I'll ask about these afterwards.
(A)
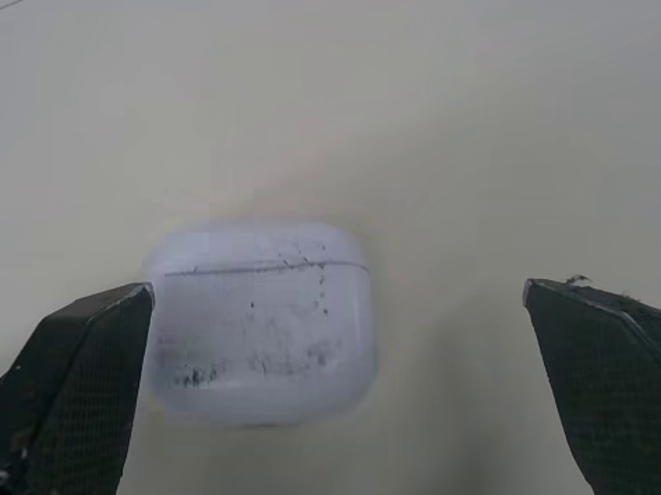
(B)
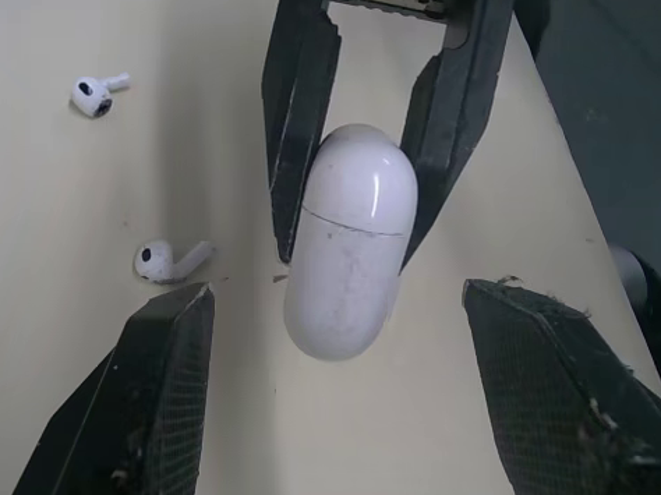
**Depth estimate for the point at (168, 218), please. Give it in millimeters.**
229 millimeters

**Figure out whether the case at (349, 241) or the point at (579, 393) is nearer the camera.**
the point at (579, 393)

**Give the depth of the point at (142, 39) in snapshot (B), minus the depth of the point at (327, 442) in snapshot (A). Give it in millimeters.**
181 millimeters

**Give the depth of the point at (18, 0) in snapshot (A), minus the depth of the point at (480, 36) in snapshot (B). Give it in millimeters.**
53 millimeters

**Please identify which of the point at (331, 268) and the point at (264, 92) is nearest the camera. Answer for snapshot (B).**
the point at (331, 268)

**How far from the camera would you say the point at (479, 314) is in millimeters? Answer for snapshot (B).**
97 millimeters

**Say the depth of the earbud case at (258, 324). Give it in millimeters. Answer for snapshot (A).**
101 millimeters

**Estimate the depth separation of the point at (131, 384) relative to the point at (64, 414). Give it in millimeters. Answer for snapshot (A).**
22 millimeters

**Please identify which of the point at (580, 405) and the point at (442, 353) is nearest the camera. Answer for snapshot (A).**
the point at (580, 405)

